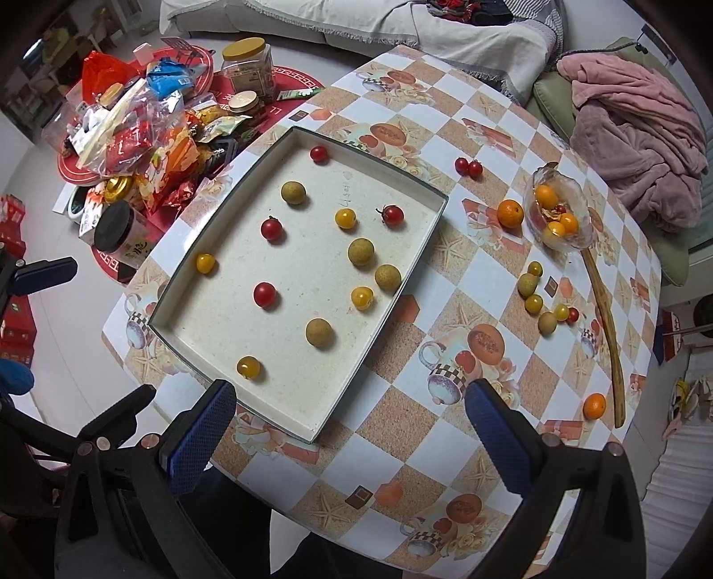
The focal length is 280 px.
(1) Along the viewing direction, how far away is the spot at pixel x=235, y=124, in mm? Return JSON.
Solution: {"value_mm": 438}
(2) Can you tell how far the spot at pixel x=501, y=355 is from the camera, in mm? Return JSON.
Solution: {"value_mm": 274}
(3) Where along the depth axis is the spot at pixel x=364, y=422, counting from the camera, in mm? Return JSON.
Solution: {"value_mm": 258}
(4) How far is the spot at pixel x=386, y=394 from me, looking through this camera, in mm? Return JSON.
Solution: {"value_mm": 264}
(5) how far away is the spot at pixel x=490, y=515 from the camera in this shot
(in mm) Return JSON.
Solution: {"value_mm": 235}
